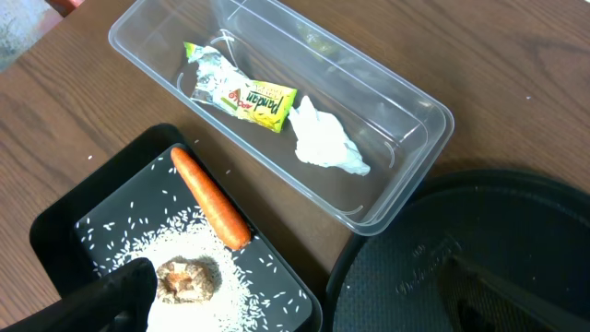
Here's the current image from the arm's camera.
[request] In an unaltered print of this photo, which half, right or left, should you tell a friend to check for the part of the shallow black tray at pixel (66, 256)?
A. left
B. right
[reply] A.
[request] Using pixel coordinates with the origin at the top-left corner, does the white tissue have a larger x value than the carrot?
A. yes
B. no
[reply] A.
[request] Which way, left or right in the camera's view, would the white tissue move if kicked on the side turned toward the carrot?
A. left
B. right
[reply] B.
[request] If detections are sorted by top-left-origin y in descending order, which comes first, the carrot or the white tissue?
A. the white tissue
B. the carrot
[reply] B.
